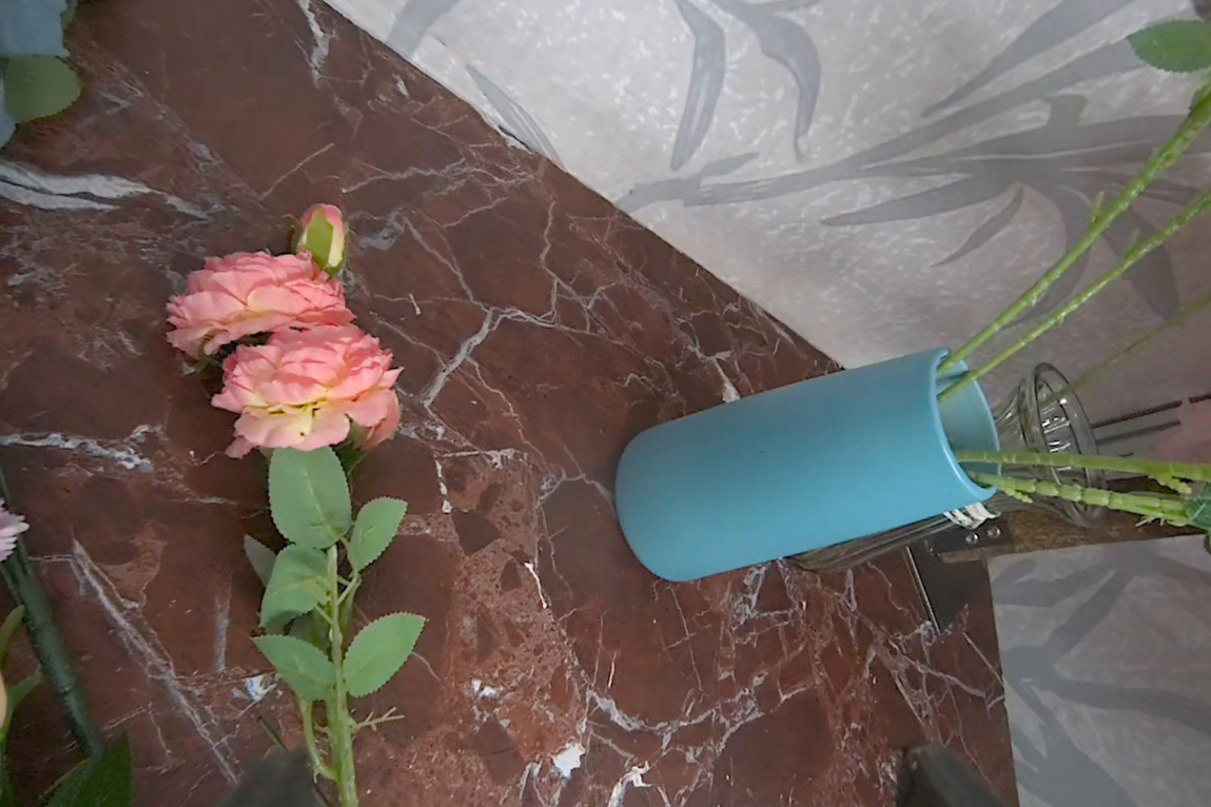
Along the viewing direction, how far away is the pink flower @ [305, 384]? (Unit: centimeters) roughly 29.2 cm
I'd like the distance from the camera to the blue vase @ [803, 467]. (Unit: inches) roughly 14.5 in
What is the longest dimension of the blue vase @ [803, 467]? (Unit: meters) roughly 0.219 m
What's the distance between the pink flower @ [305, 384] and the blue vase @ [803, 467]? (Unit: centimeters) roughly 24.2 cm
